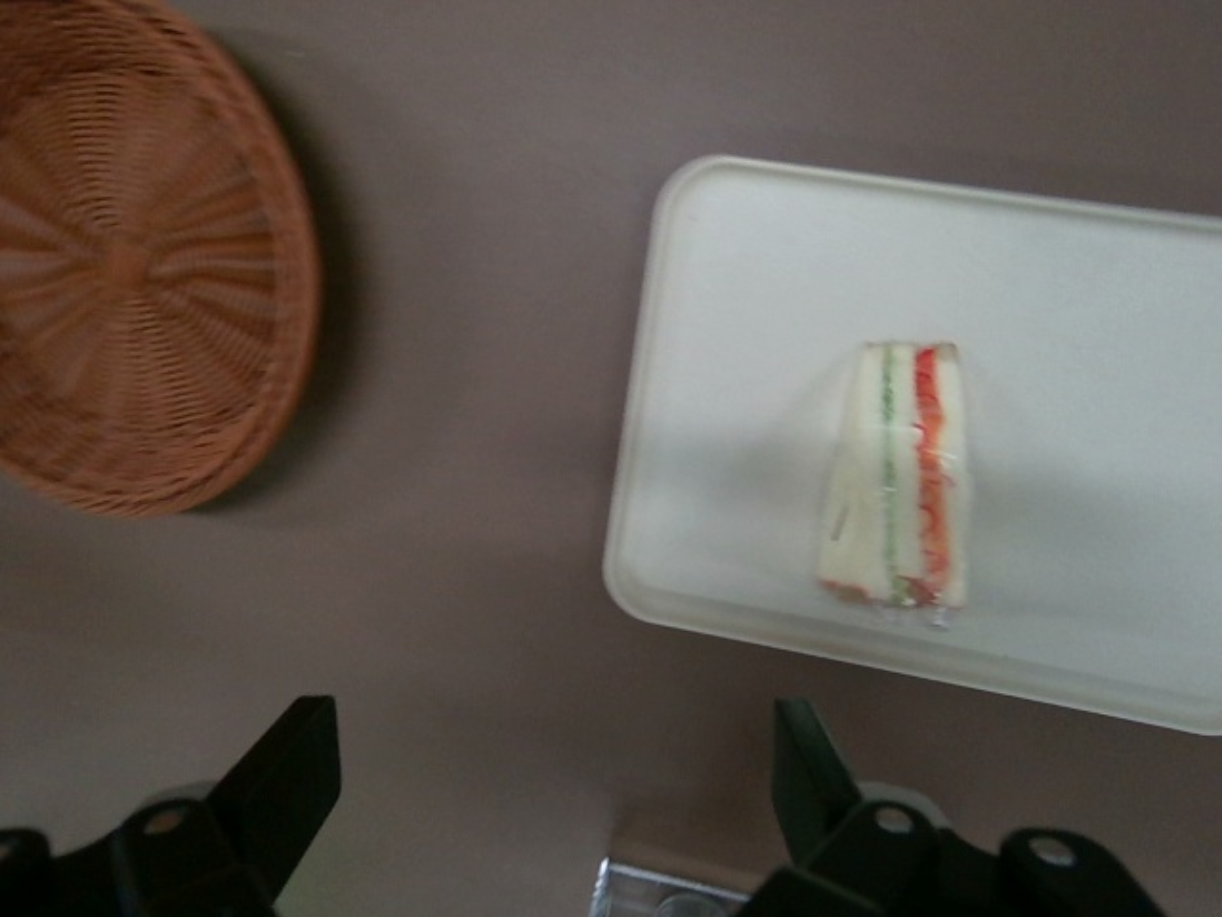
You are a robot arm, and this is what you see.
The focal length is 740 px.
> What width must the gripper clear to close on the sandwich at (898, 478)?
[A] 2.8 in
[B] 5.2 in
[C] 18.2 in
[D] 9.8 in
A
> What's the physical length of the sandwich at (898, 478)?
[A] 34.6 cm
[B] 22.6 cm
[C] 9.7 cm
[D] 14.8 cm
D
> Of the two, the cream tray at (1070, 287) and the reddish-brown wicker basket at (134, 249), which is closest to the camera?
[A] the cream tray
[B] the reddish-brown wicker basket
A
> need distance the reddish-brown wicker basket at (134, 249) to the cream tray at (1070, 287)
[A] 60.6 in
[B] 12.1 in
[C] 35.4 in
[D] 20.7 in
D
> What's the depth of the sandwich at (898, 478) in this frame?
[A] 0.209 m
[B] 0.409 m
B
